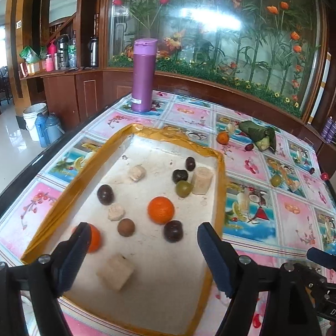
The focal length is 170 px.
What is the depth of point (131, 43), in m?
1.044
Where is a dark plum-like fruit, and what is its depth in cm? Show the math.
Position in the image: (173, 231)
Edge pixels: (163, 233), (183, 230)
Size in pixels = sqrt((183 - 163)^2 + (233 - 230)^2) = 20 px
Actual size ≈ 2.4 cm
Distance from the camera = focal length * actual size / size in pixels = 170 * 2.4 / 20 = 20.4 cm
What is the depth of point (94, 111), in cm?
143.8
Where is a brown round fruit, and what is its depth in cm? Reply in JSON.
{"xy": [126, 227], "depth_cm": 19.7}
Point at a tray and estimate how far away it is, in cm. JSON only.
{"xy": [55, 210], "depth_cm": 17.6}
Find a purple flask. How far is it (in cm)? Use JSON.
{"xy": [144, 75], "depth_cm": 39.8}
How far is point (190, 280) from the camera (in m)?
0.168
